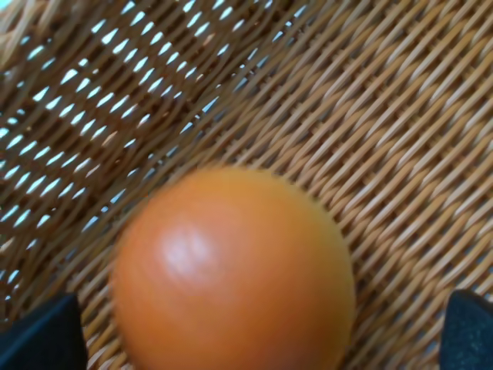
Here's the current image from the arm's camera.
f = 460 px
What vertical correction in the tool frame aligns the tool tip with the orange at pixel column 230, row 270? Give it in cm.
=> up by 1.1
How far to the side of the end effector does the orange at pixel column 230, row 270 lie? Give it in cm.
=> left by 0.8
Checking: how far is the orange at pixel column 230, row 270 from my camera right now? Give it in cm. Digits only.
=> 11.5
